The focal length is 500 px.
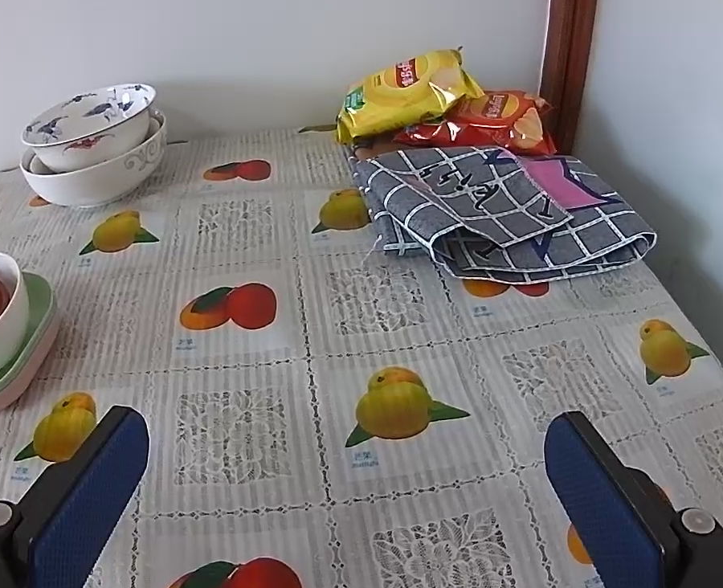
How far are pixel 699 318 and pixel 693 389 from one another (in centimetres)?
25.0

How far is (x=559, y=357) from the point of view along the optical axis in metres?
0.38

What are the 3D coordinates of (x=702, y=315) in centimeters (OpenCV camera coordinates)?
(43.7, 3.1, 52.6)

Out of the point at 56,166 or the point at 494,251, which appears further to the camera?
the point at 56,166

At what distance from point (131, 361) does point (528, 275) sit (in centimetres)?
35.2

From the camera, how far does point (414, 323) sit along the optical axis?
40.6 centimetres

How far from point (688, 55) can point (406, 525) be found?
59.9 centimetres

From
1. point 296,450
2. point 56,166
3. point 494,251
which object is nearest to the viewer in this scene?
point 296,450

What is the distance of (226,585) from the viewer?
246mm

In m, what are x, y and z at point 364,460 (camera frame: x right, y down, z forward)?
(0.002, 0.109, 0.312)

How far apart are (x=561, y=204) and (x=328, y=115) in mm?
381

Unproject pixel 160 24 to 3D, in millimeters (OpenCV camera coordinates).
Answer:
(-272, -364, 559)

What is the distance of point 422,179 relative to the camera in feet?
1.64

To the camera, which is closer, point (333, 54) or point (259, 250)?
point (259, 250)

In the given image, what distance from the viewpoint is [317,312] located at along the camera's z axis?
412 millimetres

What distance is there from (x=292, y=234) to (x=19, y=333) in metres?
0.28

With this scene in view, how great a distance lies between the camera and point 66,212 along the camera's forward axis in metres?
0.53

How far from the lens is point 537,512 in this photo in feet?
0.93

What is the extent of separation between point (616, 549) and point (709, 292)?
587mm

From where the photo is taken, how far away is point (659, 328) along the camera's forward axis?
0.40 metres

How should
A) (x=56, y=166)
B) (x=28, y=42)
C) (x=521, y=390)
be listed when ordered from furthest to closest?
(x=28, y=42) > (x=56, y=166) > (x=521, y=390)

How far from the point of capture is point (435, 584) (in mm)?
251

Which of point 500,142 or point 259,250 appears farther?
point 500,142
